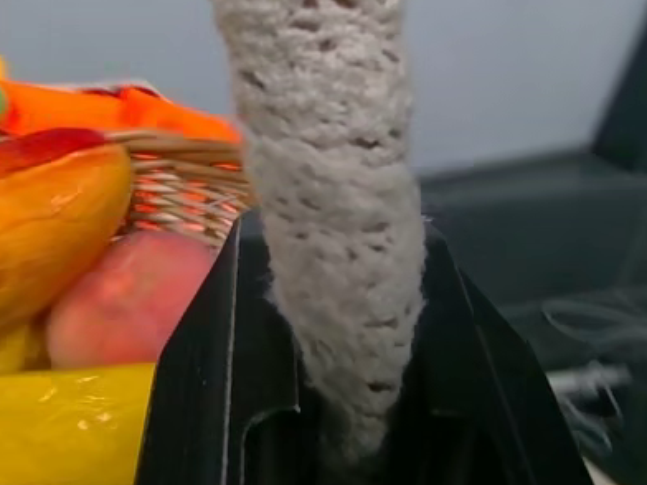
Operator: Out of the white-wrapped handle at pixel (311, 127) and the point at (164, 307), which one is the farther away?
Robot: Of the white-wrapped handle at pixel (311, 127) and the point at (164, 307), the one with the larger depth is the point at (164, 307).
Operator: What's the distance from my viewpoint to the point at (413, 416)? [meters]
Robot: From where the picture was taken, the point at (413, 416) is about 0.063 meters away.
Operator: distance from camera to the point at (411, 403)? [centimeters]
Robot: In camera coordinates, the point at (411, 403) has a depth of 6.4 centimeters.
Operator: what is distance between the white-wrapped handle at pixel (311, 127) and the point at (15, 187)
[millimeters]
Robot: A straight line from the white-wrapped handle at pixel (311, 127) to the point at (15, 187) would be 160 millimeters long.
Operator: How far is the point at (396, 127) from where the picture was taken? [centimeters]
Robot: The z-distance from the camera to the point at (396, 127) is 5.7 centimeters.
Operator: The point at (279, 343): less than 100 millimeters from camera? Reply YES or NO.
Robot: YES
